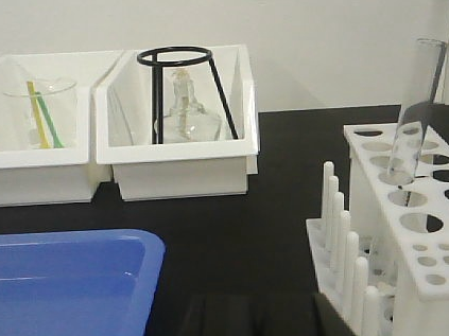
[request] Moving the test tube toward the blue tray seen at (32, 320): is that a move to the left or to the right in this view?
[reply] left
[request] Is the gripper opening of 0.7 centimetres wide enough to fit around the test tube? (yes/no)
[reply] no
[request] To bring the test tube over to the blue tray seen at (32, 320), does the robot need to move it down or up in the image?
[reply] down
